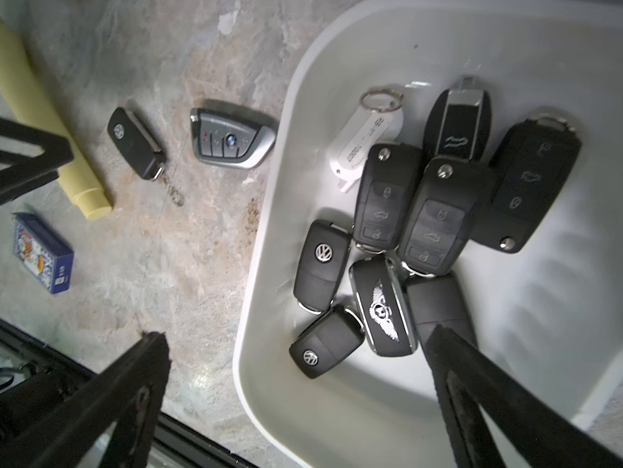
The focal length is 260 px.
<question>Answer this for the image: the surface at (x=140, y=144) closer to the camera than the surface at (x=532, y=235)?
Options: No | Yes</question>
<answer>No</answer>
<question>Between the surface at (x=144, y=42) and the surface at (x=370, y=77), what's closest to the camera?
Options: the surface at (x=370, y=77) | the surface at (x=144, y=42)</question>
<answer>the surface at (x=370, y=77)</answer>
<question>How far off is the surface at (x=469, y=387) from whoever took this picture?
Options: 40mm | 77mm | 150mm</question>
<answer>77mm</answer>
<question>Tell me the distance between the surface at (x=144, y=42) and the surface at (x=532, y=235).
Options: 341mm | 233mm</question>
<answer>341mm</answer>
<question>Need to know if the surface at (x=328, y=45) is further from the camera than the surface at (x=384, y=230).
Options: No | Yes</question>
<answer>No</answer>
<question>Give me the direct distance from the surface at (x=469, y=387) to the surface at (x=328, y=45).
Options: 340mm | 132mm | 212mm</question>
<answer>132mm</answer>
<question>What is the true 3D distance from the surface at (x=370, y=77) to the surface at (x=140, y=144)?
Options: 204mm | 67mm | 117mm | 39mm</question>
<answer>204mm</answer>
